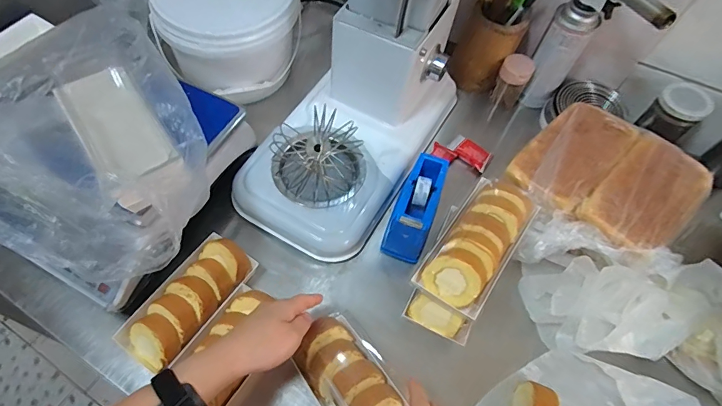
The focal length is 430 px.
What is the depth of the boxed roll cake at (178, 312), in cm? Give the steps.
Opposite edges: (236, 244), (134, 358)
Actual size ≈ 20.6 cm
Size in the image = √((236 − 134)² + (358 − 244)²) = 153 px
Depth = focal length × actual size / size in the image = 430 × 20.6 / 153 = 57.9 cm
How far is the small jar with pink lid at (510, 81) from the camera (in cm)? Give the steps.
Opposite edges: (522, 54), (495, 106)
Actual size ≈ 10.2 cm
Size in the image = √((522 − 495)² + (106 − 54)²) = 59 px
Depth = focal length × actual size / size in the image = 430 × 10.2 / 59 = 74.3 cm
